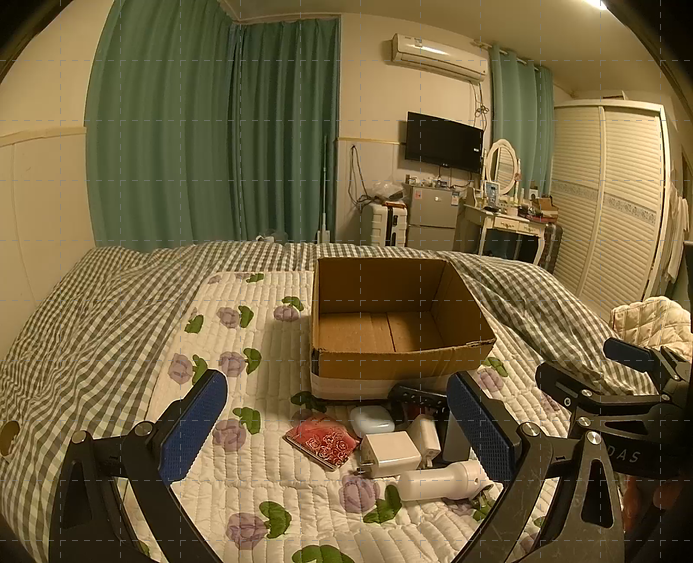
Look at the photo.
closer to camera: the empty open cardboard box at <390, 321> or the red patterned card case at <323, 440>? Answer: the red patterned card case
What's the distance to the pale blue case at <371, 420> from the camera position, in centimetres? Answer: 28.2 cm
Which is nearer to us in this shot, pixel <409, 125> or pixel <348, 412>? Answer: pixel <348, 412>
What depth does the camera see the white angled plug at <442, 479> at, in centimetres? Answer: 20.0 cm
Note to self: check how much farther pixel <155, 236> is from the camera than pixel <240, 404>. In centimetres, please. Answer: 82.6 cm
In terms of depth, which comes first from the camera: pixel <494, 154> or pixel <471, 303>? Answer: pixel <471, 303>
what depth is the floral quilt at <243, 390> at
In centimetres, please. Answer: 31.8 cm
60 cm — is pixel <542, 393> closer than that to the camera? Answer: yes
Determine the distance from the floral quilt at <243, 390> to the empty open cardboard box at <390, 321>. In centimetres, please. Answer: 26.9 cm
